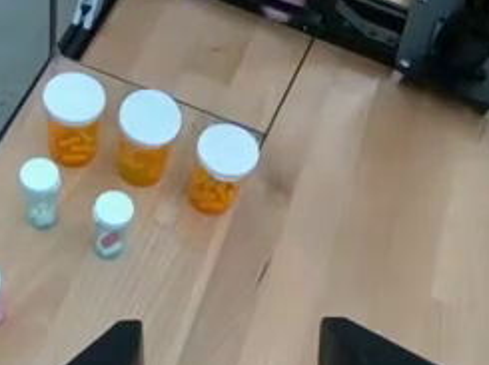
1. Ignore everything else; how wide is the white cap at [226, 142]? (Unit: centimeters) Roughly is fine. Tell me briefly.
Width-wise, the white cap at [226, 142] comes in at 4 cm.
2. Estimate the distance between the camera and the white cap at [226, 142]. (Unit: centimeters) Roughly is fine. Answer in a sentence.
Along the camera's viewing axis, the white cap at [226, 142] is 48 cm out.
